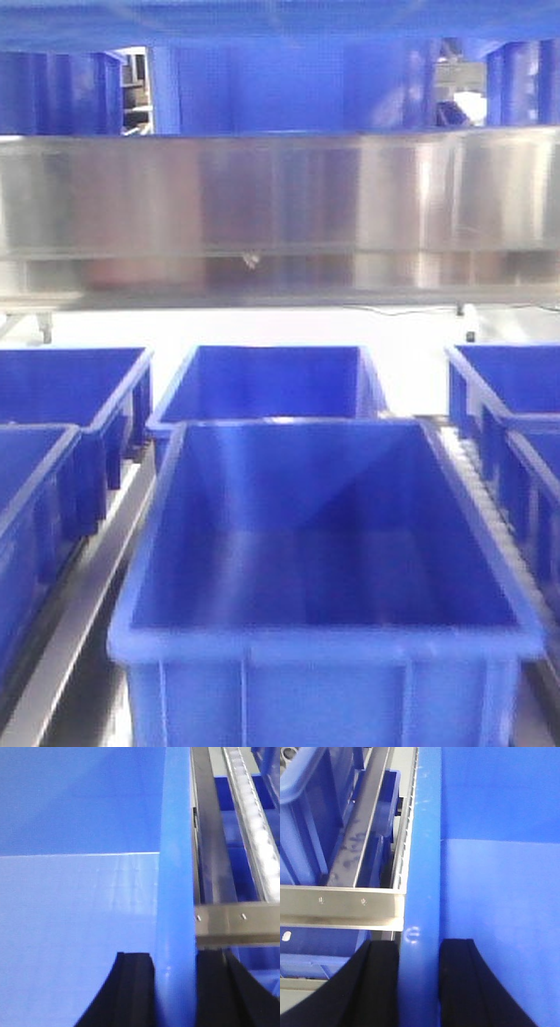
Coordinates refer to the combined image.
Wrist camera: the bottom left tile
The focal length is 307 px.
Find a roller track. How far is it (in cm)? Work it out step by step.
Location: (259, 834)
Edges: (240, 830), (267, 820)
Size in pixels = sqrt((267 - 240)^2 + (830 - 820)^2) = 29 px
Actual size: about 4.6 cm
Depth = focal length * actual size / size in pixels = 307 * 4.6 / 29 = 48.7 cm
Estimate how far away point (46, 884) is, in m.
0.324
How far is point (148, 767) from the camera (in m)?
0.275
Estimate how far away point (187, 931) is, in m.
0.105
